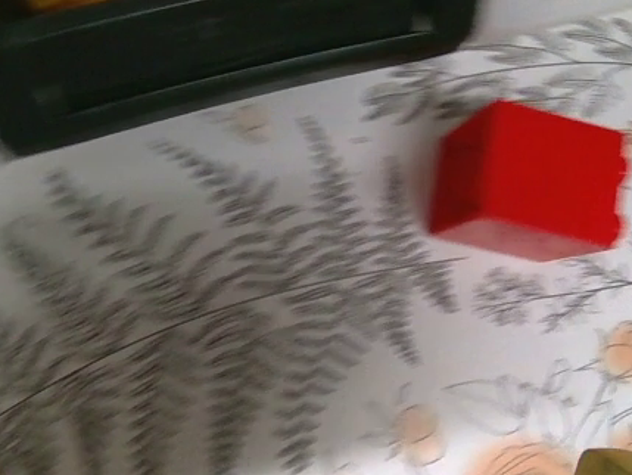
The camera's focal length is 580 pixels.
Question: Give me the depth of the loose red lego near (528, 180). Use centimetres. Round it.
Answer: The depth is 15 cm.

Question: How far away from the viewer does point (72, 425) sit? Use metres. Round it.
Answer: That's 0.14 m.

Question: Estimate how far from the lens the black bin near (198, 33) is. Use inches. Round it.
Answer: Close to 5 in.

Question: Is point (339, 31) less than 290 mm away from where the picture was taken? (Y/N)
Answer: Y

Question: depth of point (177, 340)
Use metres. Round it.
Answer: It's 0.15 m away.

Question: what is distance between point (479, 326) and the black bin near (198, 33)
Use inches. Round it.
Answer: I'd say 4 in.

